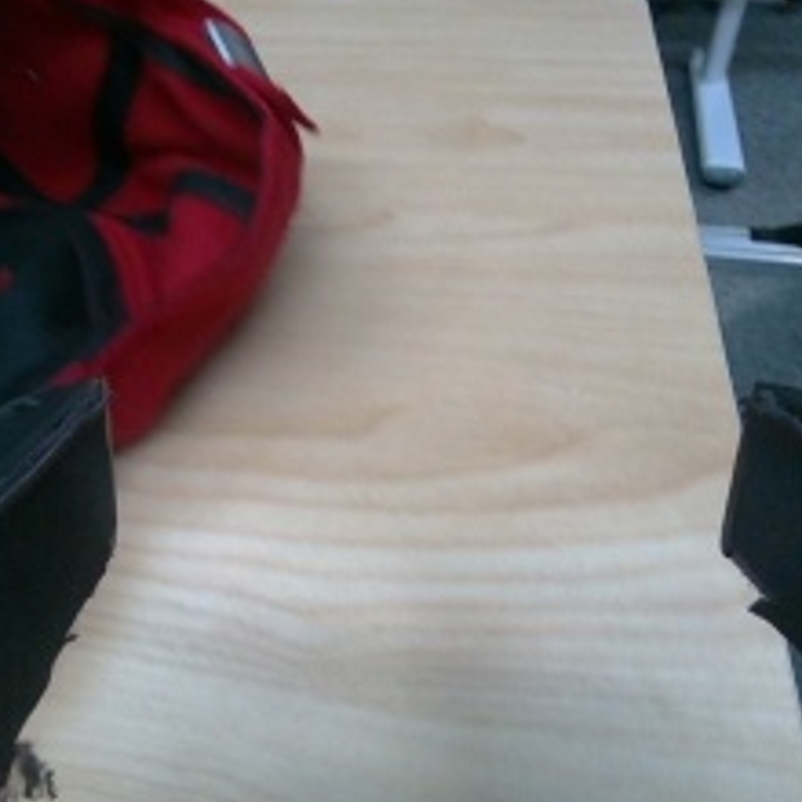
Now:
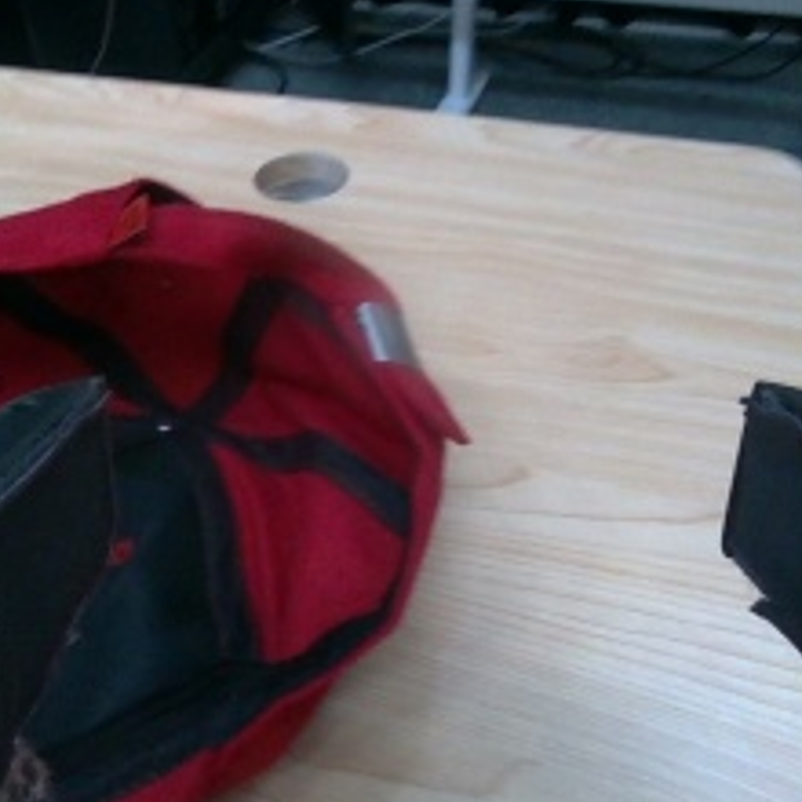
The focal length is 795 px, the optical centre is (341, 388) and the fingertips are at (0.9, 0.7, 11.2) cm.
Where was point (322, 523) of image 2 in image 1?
[190, 236]
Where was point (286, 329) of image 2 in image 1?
[151, 92]
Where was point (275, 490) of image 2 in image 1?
[155, 248]
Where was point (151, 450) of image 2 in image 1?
[27, 218]
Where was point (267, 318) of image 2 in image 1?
[132, 90]
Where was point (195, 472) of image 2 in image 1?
[74, 232]
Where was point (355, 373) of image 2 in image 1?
[213, 102]
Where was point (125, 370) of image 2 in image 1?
[2, 172]
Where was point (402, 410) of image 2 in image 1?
[250, 93]
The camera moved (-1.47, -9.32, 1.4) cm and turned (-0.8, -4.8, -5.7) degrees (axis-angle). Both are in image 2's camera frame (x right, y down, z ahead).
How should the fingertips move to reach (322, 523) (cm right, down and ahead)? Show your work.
In image 1: (190, 236)
Lens distortion: small
Corrected for the turn = (190, 236) rotated by (0.8, 4.8, 5.7) degrees = (274, 215)
Parallax in y = 215 - 523 = -308 px
Pixels from centre = 215 - 388 = -173 px
Depth = (focal length * move down - pixels from centre * move ahead) / parallax = (795 * (-9.32) - (-173) * 1.4) / (-308) = (-7409.4 - (-242.2)) / (-308) = -7167.2 / (-308) = 23.3 cm
Right of the camera = (x - centre x) * depth / focal length = (322 - 341) * 23.3 / 795 = -0.6 cm
Down from the camera = (y - centre y) * depth / focal length = (523 - 388) * 23.3 / 795 = 4.0 cm
From the fingertips = (right, down, depth) - fingertips = (-0.6, 4.0, 23.3) - (0.9, 0.7, 11.2) = (-1.5, 3.3, 12.1) cm
Between the fingers? no
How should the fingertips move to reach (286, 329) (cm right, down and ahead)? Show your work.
In image 1: (151, 92)
Lens distortion: small
Corrected for the turn = (151, 92) rotated by (0.8, 4.8, 5.7) degrees = (250, 70)
Parallax in y = 70 - 329 = -259 px
Pixels from centre = 70 - 388 = -318 px
Depth = (focal length * move down - pixels from centre * move ahead) / parallax = (795 * (-9.32) - (-318) * 1.4) / (-259) = (-7409.4 - (-445.2)) / (-259) = -6964.2 / (-259) = 26.9 cm
Right of the camera = (x - centre x) * depth / focal length = (286 - 341) * 26.9 / 795 = -1.9 cm
Down from the camera = (y - centre y) * depth / focal length = (329 - 388) * 26.9 / 795 = -2.0 cm
From the fingertips = (right, down, depth) - fingertips = (-1.9, -2.0, 26.9) - (0.9, 0.7, 11.2) = (-2.8, -2.7, 15.7) cm
Between the fingers? no
